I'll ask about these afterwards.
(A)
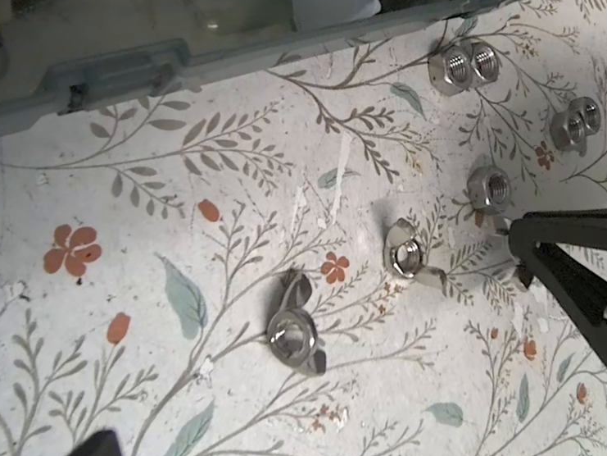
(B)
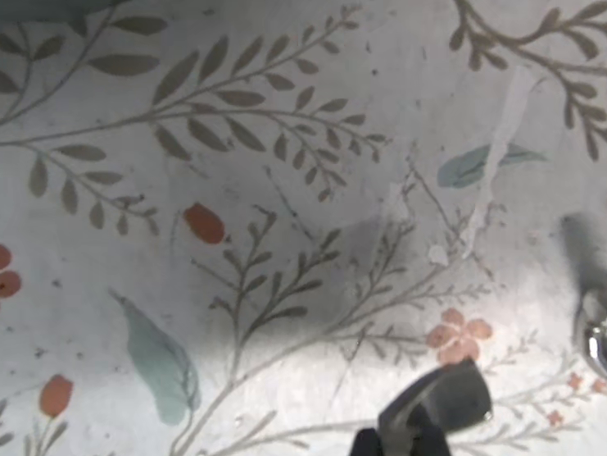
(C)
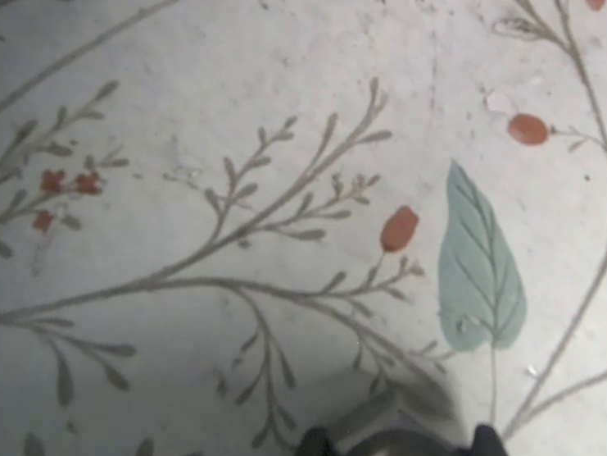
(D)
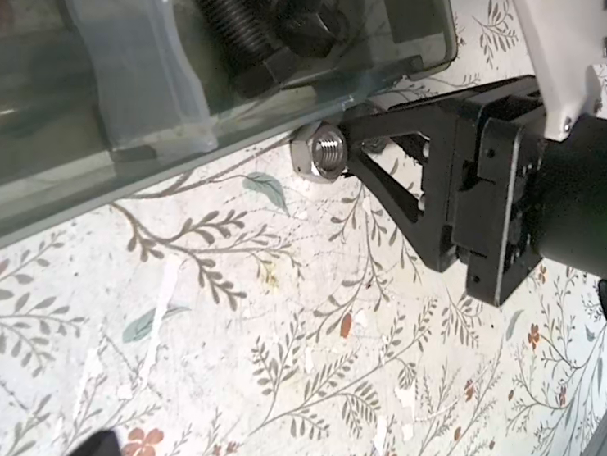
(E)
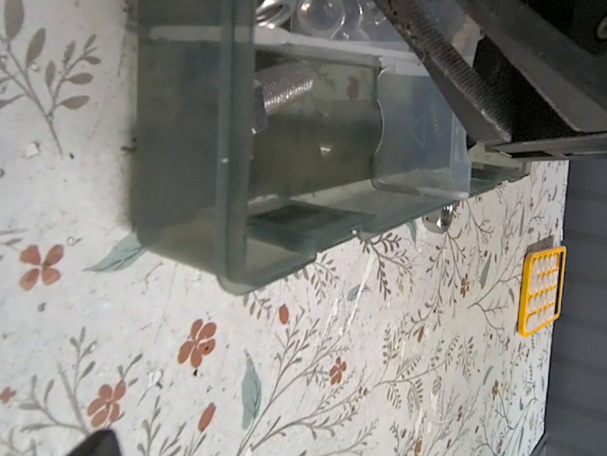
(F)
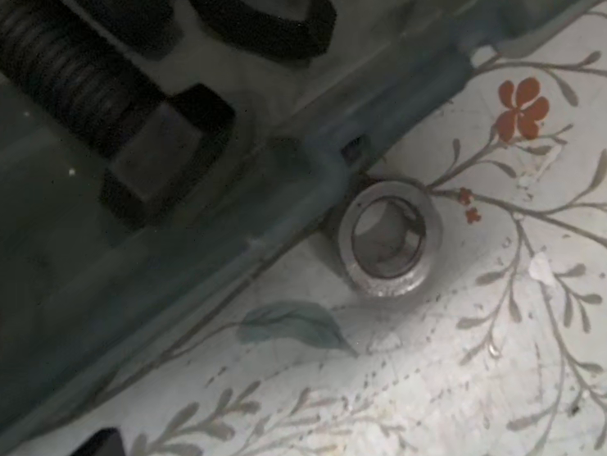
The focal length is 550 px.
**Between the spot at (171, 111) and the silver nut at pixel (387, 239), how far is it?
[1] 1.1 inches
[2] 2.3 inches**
2

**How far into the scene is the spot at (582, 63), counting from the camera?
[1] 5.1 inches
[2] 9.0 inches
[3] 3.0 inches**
1

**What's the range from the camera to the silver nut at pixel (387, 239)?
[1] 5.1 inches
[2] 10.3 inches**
1

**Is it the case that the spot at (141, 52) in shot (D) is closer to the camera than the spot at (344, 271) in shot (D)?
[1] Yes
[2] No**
1

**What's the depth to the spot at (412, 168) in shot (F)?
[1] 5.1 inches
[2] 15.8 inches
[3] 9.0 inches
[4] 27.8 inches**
1

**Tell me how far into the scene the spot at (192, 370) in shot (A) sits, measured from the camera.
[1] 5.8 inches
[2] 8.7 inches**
2

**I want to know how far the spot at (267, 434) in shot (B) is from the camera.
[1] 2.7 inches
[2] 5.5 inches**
2

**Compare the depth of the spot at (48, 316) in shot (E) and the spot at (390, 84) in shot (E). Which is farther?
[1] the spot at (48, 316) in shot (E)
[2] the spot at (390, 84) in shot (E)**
2

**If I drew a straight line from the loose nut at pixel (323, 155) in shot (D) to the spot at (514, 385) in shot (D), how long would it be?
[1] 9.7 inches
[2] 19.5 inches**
1

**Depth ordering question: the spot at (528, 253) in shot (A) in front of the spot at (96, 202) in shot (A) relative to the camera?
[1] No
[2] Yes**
1

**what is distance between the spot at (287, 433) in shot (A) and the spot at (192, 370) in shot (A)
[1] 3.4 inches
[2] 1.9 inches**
2

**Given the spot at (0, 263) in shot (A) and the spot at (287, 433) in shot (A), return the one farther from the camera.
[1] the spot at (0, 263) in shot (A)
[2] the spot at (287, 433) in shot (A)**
2

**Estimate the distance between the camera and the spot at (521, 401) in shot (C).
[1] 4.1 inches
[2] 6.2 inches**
1

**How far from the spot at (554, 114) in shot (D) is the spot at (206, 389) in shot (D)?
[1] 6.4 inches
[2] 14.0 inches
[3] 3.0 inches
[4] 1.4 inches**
1

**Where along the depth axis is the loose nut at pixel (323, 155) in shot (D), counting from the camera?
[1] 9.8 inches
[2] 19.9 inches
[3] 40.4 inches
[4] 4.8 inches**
1

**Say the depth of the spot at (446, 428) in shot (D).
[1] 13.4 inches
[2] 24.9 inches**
1

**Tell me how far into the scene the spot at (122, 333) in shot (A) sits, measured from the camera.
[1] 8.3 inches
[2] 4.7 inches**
1

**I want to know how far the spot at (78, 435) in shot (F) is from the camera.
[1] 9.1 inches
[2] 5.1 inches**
2

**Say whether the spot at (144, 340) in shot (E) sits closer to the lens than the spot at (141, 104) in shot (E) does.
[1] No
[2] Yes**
1

